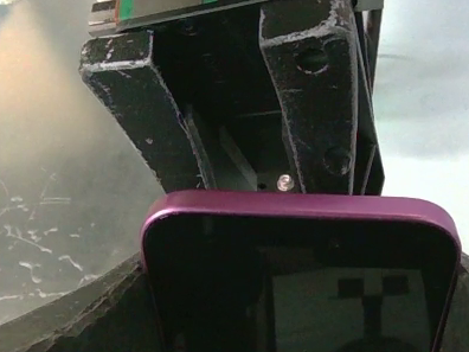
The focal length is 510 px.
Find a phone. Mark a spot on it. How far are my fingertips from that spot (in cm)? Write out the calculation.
Where the fingertips would meet: pixel (298, 249), depth: about 14.9 cm
Phone: pixel (302, 281), depth: about 11.0 cm
Forward = object depth - fingertip depth = 11.0 - 14.9 = -3.9 cm
Right of the fingertips: about 0.1 cm
Down from the fingertips: about 0.2 cm
Total distance = sqrt(forward^2 + right^2 + down^2) = sqrt((-3.9)^2 + 0.1^2 + 0.2^2) = 3.9 cm
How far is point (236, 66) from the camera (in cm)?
14.1
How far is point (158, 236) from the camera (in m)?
0.10
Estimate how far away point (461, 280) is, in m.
0.11
